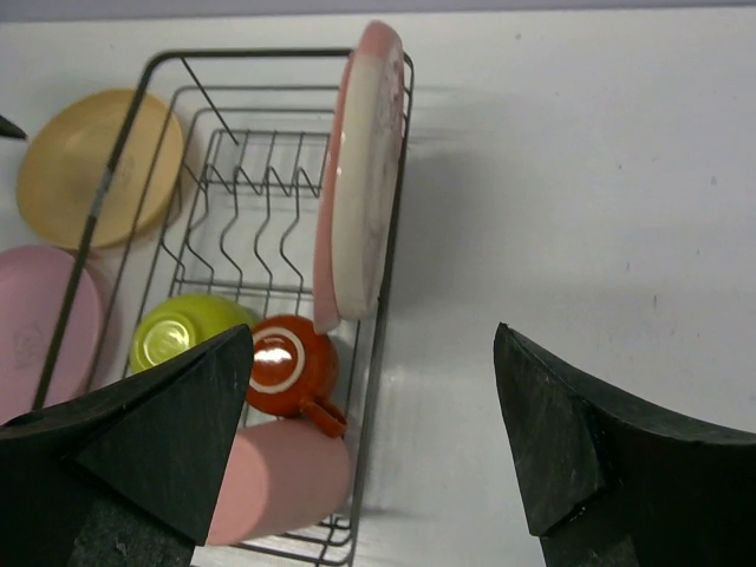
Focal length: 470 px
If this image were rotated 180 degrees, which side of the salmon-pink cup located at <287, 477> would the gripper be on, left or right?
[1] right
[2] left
2
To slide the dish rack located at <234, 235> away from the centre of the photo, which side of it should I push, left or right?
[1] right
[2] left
1
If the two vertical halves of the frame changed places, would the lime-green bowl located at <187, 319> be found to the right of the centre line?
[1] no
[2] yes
2
